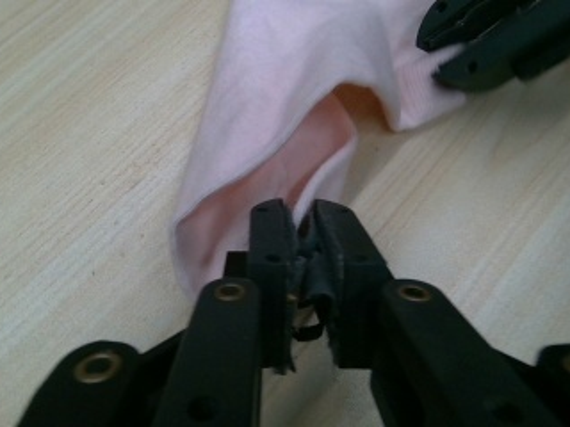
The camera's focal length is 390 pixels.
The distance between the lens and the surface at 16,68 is 13.2 cm.
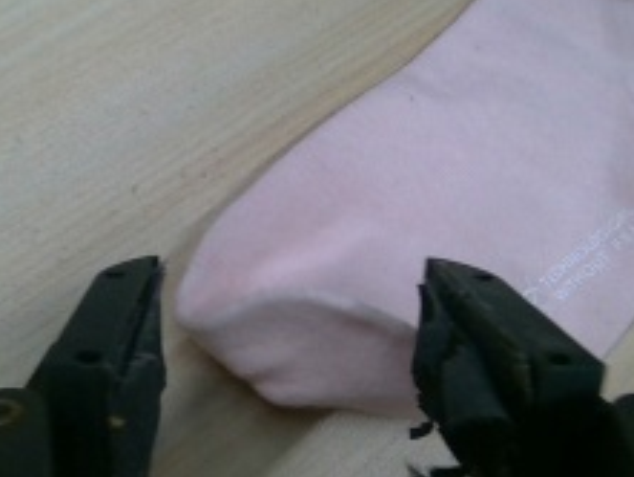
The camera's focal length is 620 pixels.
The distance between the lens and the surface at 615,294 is 15.8 cm.
